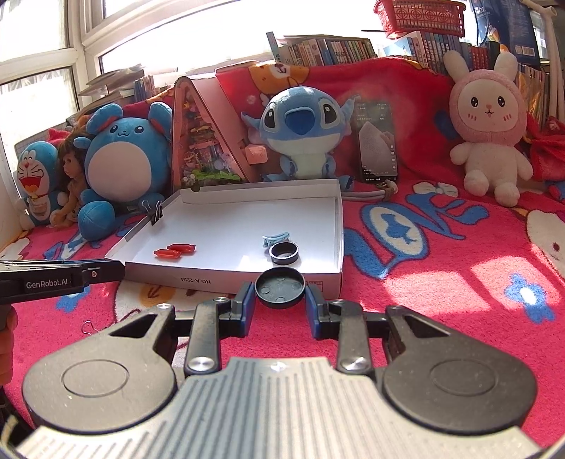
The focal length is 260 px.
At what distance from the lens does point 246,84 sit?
1.601 ft

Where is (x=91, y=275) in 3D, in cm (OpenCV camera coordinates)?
(-13.8, 3.8, 15.6)

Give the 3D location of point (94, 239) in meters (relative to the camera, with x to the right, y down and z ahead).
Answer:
(-0.341, 0.027, 0.402)

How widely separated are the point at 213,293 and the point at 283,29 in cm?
70.3

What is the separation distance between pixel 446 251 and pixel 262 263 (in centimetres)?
22.7

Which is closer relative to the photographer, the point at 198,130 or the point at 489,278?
the point at 489,278

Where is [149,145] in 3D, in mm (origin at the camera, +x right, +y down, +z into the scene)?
(-251, -155, 454)

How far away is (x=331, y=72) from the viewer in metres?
0.465

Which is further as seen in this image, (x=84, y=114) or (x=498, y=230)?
(x=84, y=114)

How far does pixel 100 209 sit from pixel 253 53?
582 millimetres

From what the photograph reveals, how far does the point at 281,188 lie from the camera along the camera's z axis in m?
0.440

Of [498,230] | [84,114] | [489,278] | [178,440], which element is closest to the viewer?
[178,440]

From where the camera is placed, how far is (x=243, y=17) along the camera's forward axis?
58.8 cm

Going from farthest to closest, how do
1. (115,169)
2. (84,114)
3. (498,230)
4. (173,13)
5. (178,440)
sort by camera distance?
(173,13) → (84,114) → (115,169) → (498,230) → (178,440)

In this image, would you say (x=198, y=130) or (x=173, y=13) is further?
(x=173, y=13)

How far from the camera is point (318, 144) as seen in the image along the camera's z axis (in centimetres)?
41.4

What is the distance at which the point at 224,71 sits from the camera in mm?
492

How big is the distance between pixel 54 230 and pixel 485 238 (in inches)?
34.09

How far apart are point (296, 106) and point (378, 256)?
10.13 inches

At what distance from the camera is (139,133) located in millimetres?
444

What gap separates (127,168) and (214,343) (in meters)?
0.484

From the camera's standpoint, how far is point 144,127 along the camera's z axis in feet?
1.491

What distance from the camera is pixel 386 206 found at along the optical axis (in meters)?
0.389
